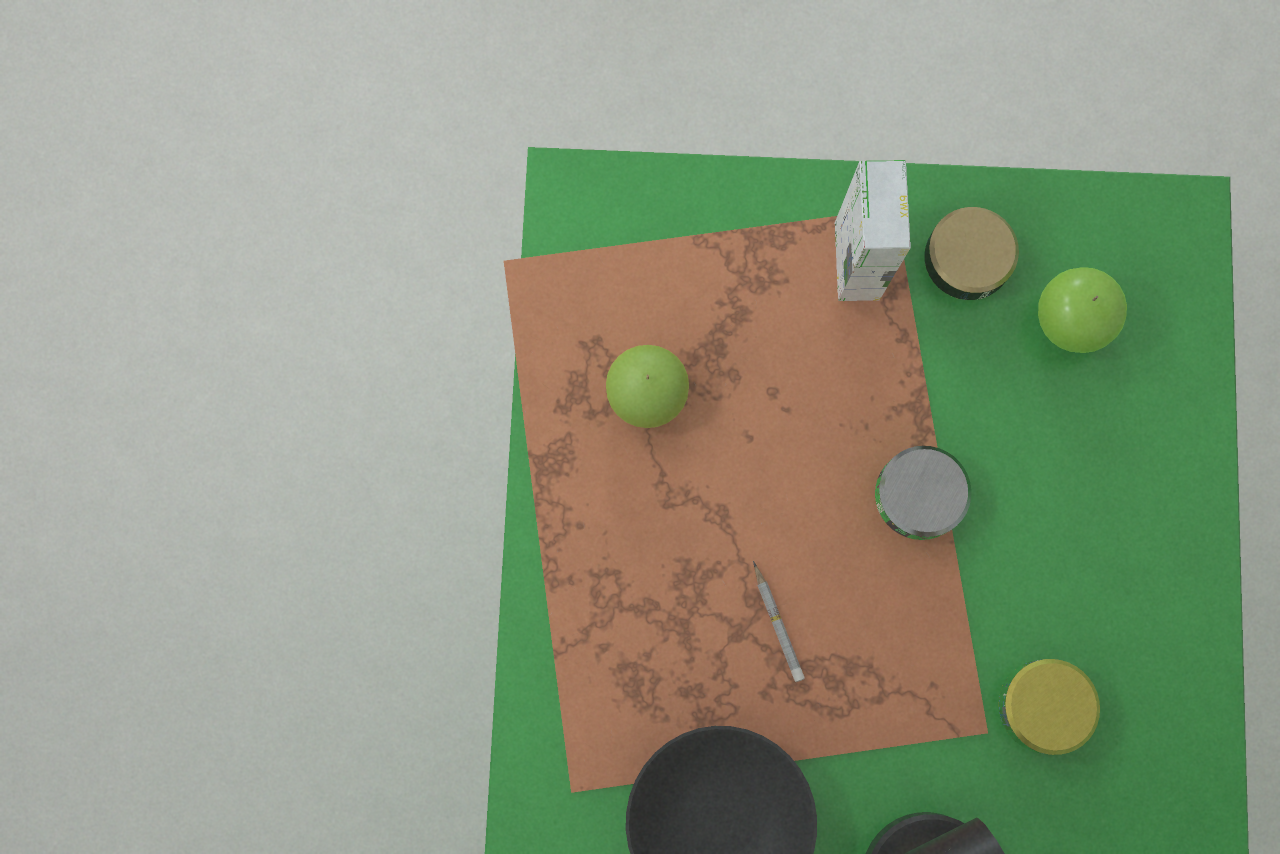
How distant is the can @ (x=1049, y=706) from the pencil @ (x=779, y=626)? 0.25 metres
hey which is further back, the pencil @ (x=779, y=626) or pixel (x=342, y=370) Pixel (x=342, y=370)
camera to pixel (x=1123, y=308) longer than camera to pixel (x=1101, y=87)? No
Tell me how far into the scene the can @ (x=1049, y=706) sits, measured from the camera. 1.35 metres
Roughly how much farther back than pixel (x=920, y=848) is pixel (x=930, y=228)? 0.21 metres
How far does the camera sit from pixel (x=1164, y=726)? 1.38 metres
